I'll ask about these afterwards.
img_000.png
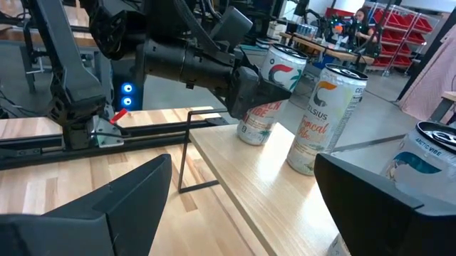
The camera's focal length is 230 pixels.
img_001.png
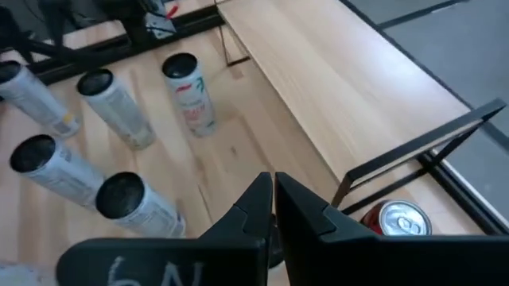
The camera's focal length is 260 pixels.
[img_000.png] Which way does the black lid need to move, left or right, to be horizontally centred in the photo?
left
